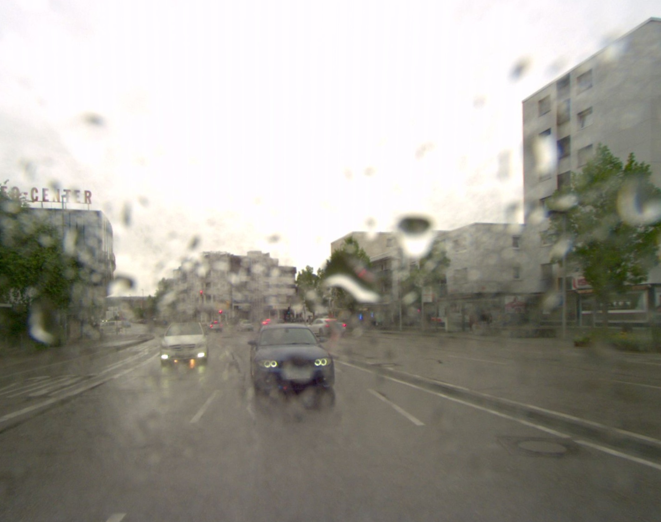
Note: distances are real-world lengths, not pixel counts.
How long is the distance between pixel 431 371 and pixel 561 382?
123 inches

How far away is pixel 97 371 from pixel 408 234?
6213 centimetres

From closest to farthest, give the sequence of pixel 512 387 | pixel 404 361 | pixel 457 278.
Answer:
pixel 512 387
pixel 404 361
pixel 457 278

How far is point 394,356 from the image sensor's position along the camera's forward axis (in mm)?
16193

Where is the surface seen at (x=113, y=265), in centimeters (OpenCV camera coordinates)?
(-2311, 42, 4186)

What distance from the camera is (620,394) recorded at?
8.44 metres

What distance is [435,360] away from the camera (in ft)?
47.0

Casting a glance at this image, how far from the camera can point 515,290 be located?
3980 centimetres

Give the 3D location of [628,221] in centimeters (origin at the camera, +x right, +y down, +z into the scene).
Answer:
(1251, -145, 2097)

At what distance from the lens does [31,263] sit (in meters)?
20.3

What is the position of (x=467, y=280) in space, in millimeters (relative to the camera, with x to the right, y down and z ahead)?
(11750, 2022, 40236)

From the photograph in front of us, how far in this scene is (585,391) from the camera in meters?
8.69

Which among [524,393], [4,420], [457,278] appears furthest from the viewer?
[457,278]

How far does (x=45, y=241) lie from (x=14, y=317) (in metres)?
4.92

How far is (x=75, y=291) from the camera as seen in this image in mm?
23195

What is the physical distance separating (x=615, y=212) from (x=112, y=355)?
2455 centimetres

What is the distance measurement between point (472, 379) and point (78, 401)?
30.1 feet

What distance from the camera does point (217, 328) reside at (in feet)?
180

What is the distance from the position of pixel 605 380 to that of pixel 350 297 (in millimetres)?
39477

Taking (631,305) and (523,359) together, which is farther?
(631,305)

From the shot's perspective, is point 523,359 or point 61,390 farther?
point 523,359

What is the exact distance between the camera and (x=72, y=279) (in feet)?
74.4

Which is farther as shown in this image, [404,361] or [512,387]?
[404,361]
